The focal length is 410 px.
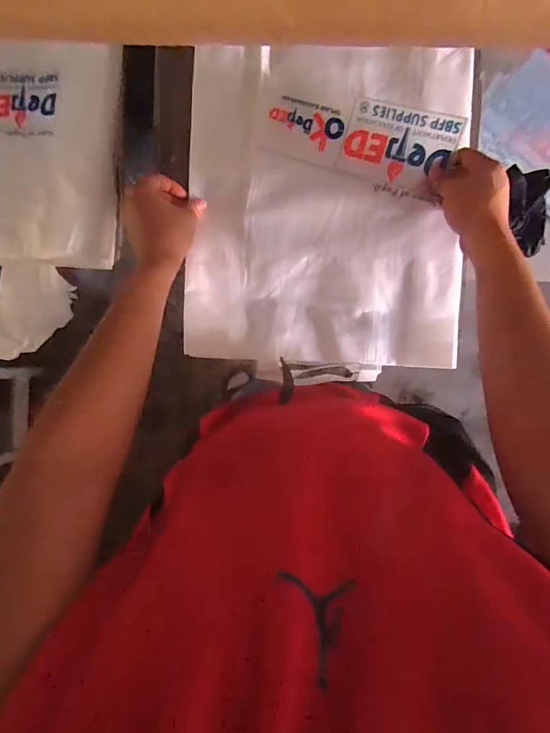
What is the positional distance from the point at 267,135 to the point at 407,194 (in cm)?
18.9

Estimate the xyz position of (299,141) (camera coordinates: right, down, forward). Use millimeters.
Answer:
(31, -280, 505)

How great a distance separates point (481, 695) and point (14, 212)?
692 millimetres

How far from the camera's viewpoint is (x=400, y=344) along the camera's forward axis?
1.705ft

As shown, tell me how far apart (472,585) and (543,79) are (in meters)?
0.717

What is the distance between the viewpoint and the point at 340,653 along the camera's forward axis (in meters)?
0.183

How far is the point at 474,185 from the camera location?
436 millimetres

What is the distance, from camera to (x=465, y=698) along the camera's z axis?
0.162 metres

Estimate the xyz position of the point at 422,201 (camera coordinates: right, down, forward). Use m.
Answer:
(0.181, -0.202, 0.497)

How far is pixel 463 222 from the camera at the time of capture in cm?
43.4

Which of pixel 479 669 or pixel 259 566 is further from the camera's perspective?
pixel 259 566

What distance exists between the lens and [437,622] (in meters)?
0.192

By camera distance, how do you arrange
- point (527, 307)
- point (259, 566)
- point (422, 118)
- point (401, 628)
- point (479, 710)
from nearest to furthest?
point (479, 710) < point (401, 628) < point (259, 566) < point (527, 307) < point (422, 118)

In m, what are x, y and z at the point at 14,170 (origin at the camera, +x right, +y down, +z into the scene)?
(-0.368, -0.277, 0.573)

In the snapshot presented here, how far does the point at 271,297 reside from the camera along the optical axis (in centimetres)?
52.7

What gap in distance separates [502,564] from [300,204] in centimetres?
43.2

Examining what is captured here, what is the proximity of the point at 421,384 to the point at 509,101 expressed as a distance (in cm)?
86.9

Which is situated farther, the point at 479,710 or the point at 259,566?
the point at 259,566

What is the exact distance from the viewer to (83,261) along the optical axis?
0.574 m

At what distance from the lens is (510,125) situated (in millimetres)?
612

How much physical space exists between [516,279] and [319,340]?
23.1 cm

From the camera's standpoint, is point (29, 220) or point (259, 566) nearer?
point (259, 566)

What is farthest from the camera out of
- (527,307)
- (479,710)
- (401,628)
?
(527,307)
